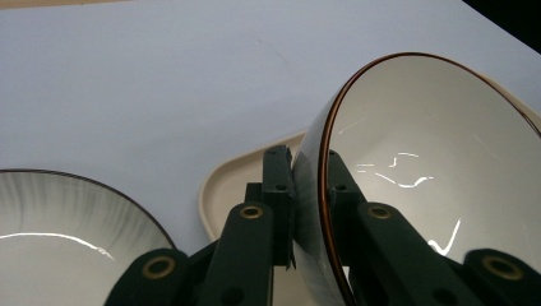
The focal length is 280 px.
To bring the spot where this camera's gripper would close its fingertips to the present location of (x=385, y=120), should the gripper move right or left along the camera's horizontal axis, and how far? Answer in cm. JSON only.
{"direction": "right", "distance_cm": 3.8}

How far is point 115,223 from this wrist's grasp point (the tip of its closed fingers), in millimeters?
106

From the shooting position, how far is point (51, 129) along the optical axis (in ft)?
0.63

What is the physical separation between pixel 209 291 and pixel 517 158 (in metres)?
0.11

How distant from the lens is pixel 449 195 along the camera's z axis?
11.5cm

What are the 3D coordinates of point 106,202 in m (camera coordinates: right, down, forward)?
(-0.089, 0.027, 0.150)

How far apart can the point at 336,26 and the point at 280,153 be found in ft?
1.02

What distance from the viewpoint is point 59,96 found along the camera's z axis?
20.8cm

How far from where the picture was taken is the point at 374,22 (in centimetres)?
38.1

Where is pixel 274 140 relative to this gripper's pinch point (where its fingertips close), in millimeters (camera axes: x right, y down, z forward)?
(-6, -17, 103)

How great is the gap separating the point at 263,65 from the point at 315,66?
0.06 meters

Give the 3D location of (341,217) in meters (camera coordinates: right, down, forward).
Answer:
(0.019, 0.017, 0.074)

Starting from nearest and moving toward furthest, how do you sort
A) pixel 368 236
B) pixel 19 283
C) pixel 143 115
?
pixel 368 236 < pixel 19 283 < pixel 143 115

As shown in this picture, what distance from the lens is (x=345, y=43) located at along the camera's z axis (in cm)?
33.4

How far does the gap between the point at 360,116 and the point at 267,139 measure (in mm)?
121

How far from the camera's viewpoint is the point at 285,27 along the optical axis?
12.86 inches

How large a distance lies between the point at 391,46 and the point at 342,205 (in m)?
0.34

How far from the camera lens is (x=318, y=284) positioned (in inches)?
2.98

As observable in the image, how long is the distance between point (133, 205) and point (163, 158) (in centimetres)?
5.3

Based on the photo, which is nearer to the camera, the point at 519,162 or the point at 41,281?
the point at 519,162

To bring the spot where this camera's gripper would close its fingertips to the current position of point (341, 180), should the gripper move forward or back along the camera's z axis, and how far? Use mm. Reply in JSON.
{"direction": "back", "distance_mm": 35}

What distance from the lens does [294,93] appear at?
0.866ft

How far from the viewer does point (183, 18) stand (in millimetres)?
295

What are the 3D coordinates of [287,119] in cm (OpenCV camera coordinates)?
(1.5, -3.0, 24.4)

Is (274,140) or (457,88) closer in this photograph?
(457,88)

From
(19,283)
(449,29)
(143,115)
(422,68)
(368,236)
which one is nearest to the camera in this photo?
(368,236)
